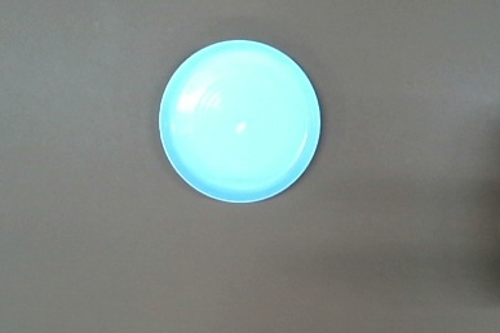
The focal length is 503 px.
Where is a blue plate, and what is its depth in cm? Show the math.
Location: (240, 120)
Endpoints: (160, 101), (318, 141)
Size in pixels = sqrt((318 - 160)^2 + (141 - 101)^2) = 163 px
Physical size ≈ 19.0 cm
Distance from the camera = focal length * physical size / size in pixels = 503 * 19.0 / 163 = 58.6 cm
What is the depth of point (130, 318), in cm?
62.8
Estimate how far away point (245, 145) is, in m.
0.596
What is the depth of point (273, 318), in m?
0.634
